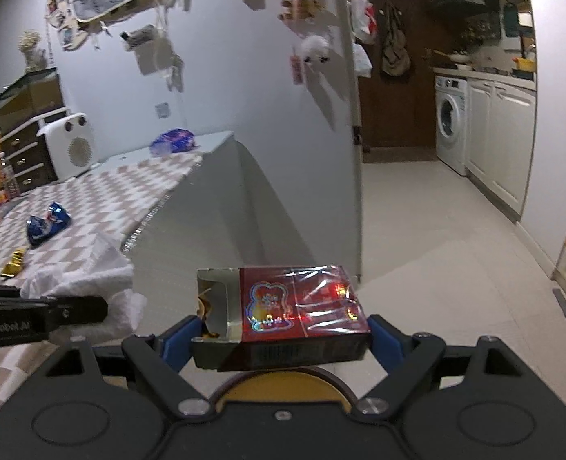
point (x=409, y=183) camera distance: 2203 mm
depth at point (x=359, y=39): 2314 mm
farther one between point (x=179, y=303) and point (x=408, y=202): point (x=408, y=202)
closest to lens, point (x=451, y=319) or point (x=231, y=300): point (x=231, y=300)
point (x=455, y=302) distance from viewpoint: 1127 mm
